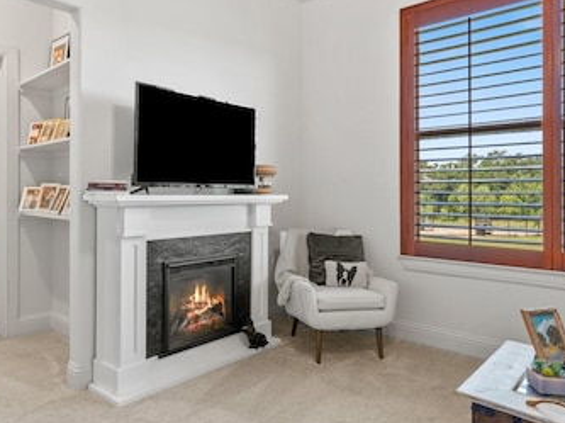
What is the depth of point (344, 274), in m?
3.236
